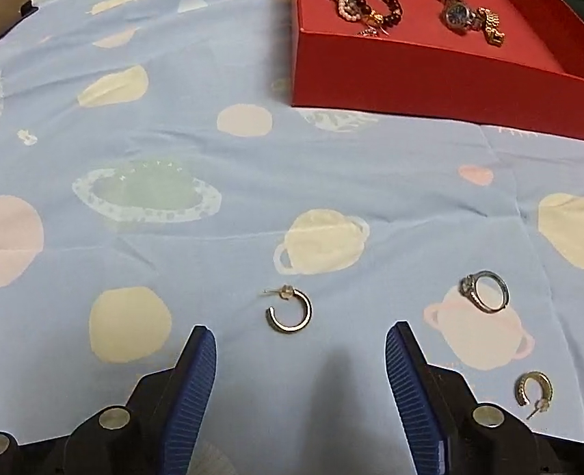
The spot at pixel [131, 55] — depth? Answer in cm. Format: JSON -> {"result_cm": 24.5}
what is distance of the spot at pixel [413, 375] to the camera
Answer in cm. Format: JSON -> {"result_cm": 9.7}
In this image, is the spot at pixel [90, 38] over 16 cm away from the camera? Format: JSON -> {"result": true}
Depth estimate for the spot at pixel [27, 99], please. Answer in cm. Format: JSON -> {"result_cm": 22.1}
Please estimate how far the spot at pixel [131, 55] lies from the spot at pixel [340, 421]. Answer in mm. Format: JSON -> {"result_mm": 244}
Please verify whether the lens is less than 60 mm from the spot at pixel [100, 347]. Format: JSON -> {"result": false}
